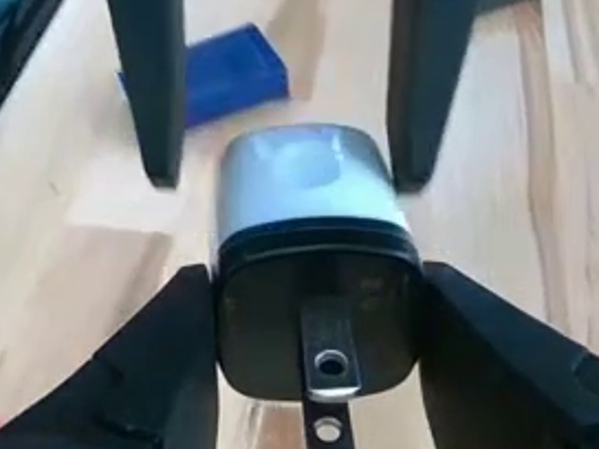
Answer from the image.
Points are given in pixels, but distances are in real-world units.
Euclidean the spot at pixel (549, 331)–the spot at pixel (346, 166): 4.0 cm
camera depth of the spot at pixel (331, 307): 9.8 cm
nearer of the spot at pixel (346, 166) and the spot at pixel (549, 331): the spot at pixel (549, 331)
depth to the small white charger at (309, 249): 9.5 cm
